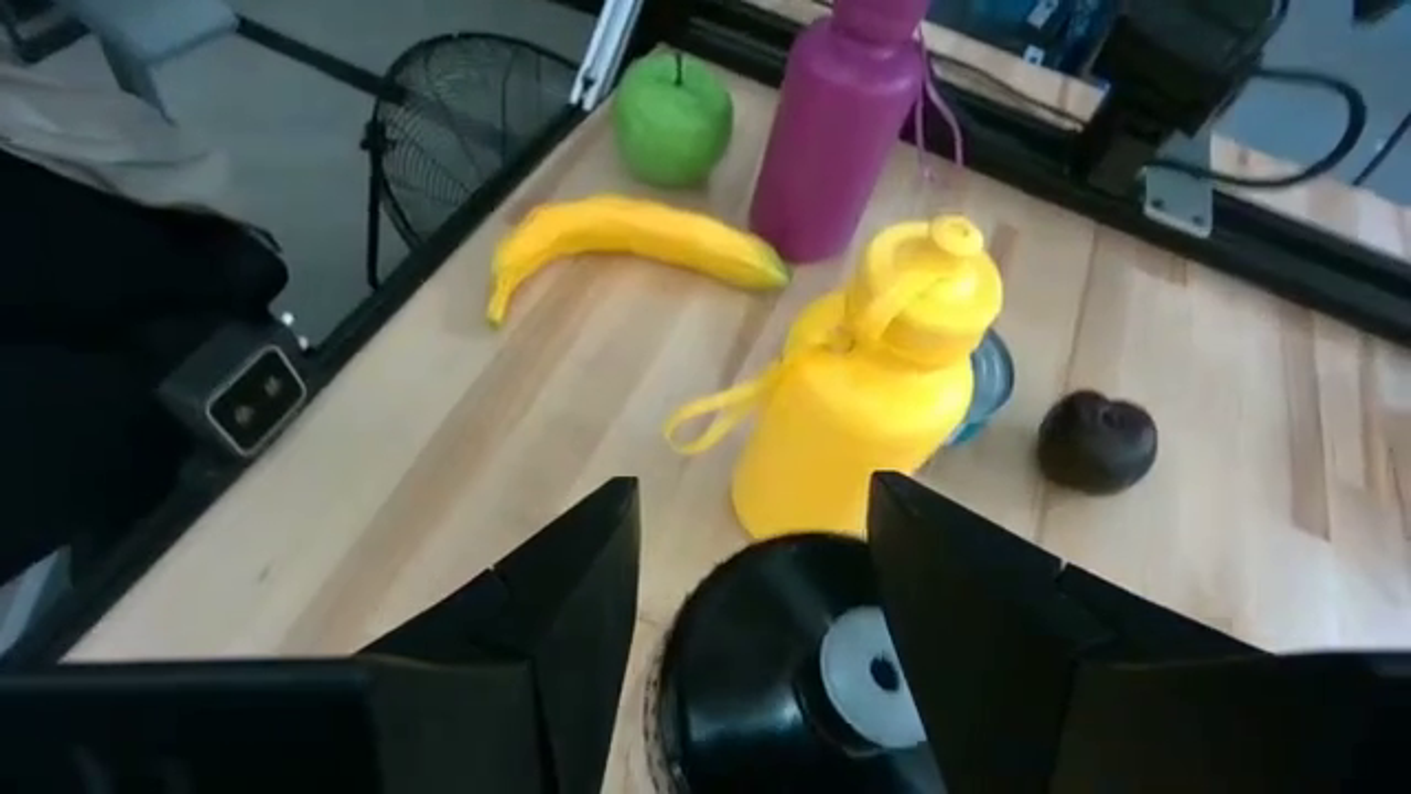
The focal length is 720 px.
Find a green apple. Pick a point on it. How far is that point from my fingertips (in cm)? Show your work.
Where the fingertips would meet: at (771, 514), depth ≈ 10.9 cm
Green apple: at (673, 109), depth ≈ 44.3 cm
Forward = object depth − fingertip depth = 44.3 − 10.9 = 33.4 cm
Right of the fingertips ≈ -2.8 cm
Down from the fingertips ≈ -19.3 cm
Straight-line distance = √(forward² + right² + down²) = √(33.4² + (-2.8)² + (-19.3)²) = 38.7 cm
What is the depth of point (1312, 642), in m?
0.375
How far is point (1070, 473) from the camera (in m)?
0.386
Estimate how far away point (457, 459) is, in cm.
36.2
